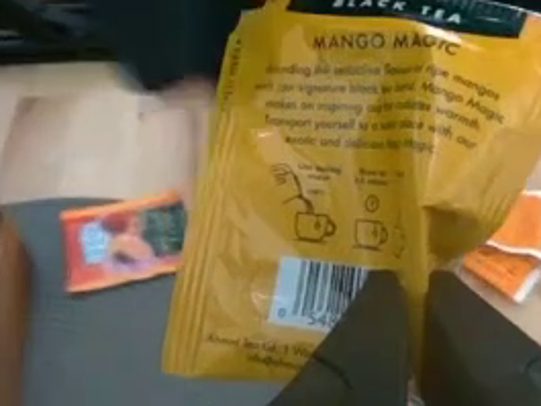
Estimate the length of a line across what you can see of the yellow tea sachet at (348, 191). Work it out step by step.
True span ≈ 5.2 cm
Edge pixels: (207, 161), (500, 224)
Apparent span = sqrt((500 - 207)^2 + (224 - 161)^2) = 300 px
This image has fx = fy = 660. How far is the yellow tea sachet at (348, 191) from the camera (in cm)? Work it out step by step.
Distance = focal length * true span / apparent span = 660 * 5.2 / 300 = 11.4 cm
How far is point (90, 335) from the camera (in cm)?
36.9
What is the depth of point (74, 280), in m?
0.389
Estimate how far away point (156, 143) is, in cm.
48.3
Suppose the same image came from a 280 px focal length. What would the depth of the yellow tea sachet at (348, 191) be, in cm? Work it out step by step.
Distance = focal length * true span / apparent span = 280 * 5.2 / 300 = 4.9 cm
